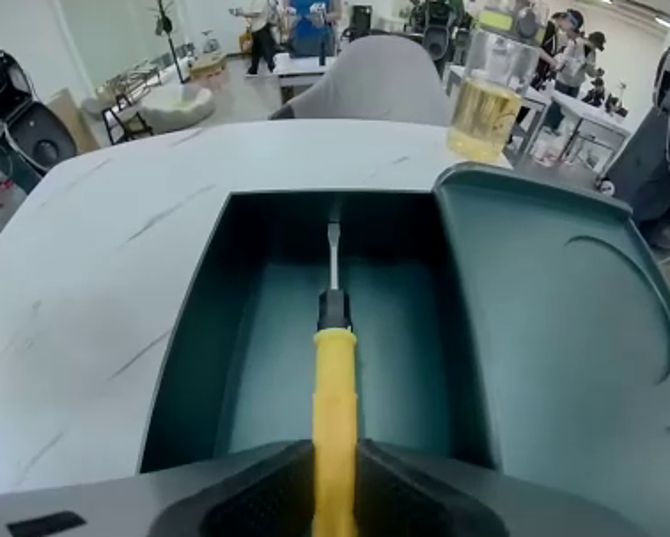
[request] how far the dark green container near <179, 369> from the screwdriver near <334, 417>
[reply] ~2.7 inches
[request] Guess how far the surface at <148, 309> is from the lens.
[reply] The surface at <148, 309> sits about 6.6 inches away.
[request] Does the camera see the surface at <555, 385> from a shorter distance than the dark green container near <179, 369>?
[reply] Yes.
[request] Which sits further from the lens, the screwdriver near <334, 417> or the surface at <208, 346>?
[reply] The surface at <208, 346> is the more distant one.
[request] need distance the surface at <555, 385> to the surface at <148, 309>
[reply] They're about 9.2 inches apart.
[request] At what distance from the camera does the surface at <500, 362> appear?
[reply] Maybe 3.2 inches.
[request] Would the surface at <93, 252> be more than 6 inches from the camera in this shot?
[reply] Yes.
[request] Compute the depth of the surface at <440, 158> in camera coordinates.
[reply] Depth: 11.2 inches.
